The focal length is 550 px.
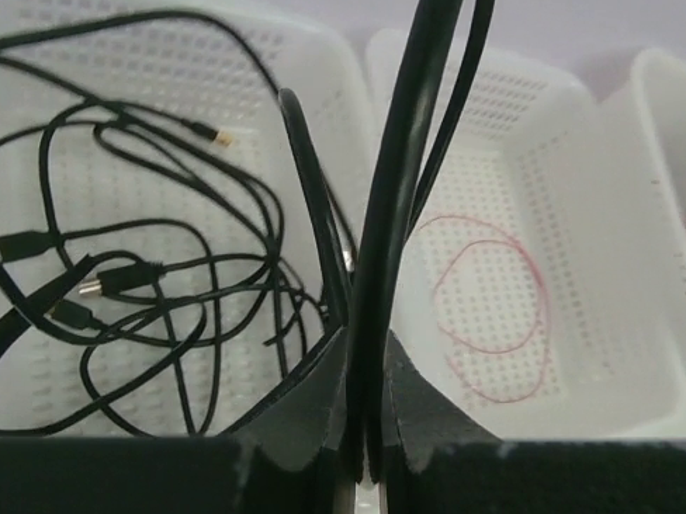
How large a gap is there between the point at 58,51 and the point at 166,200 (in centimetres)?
11.6

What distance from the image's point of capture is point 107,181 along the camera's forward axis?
40.0 centimetres

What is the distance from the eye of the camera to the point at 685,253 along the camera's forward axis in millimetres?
454

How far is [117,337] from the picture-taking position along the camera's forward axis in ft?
1.18

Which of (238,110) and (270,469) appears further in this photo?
(238,110)

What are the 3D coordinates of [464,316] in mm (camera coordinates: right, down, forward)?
(111, 57, 509)

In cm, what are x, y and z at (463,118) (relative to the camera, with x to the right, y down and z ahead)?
(11.8, -13.9, 55.7)

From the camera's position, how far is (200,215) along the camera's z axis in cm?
42.2

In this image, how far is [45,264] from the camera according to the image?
1.187 ft

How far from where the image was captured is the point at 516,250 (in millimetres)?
569

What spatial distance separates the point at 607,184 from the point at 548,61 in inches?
5.29

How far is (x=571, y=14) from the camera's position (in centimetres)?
47.6

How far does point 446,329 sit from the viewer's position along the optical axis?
493 millimetres

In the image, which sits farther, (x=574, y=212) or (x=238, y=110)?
(x=574, y=212)

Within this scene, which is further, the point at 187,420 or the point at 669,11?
the point at 669,11

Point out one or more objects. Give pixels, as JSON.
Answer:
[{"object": "black cable", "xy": [405, 141]}]

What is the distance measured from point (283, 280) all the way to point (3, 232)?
17.8 centimetres

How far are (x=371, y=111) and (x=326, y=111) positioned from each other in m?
0.04
